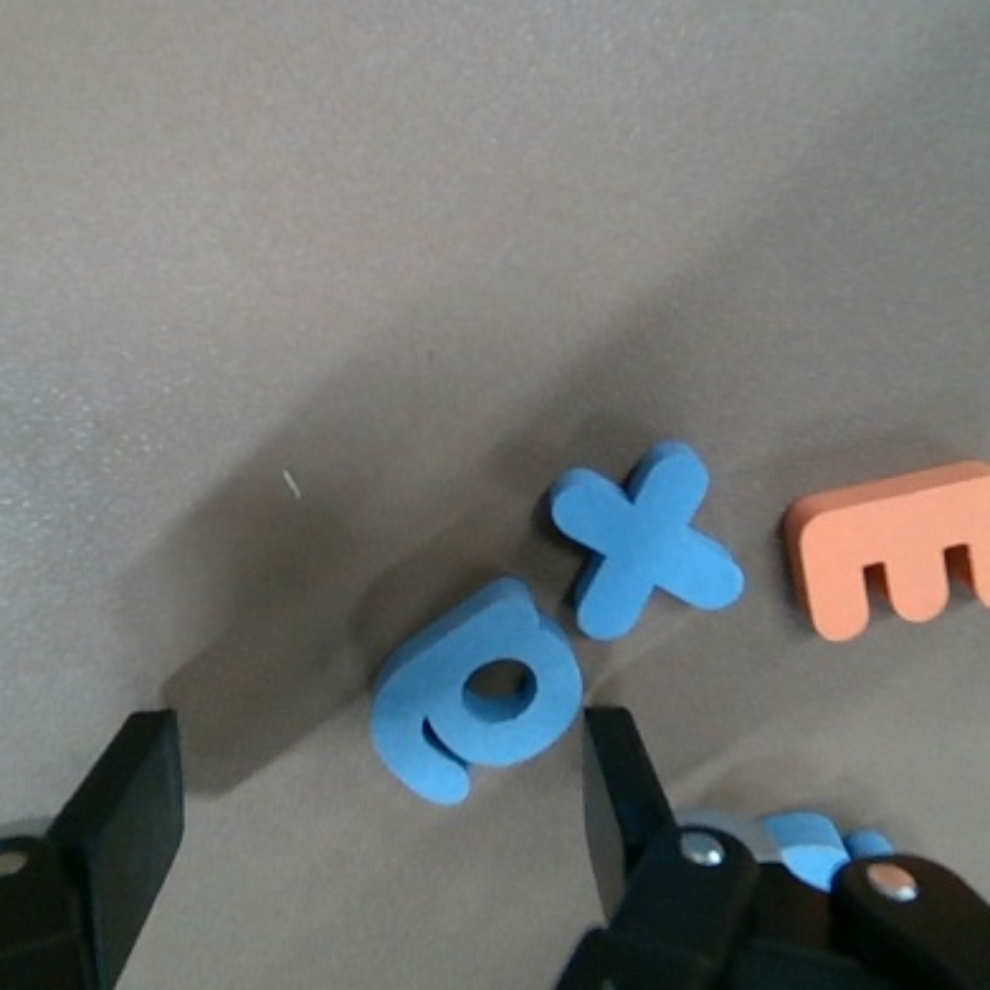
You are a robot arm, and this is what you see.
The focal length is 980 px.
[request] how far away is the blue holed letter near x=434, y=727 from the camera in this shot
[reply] Its depth is about 14.4 cm.
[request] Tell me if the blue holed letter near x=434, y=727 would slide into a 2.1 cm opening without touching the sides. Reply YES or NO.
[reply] NO.
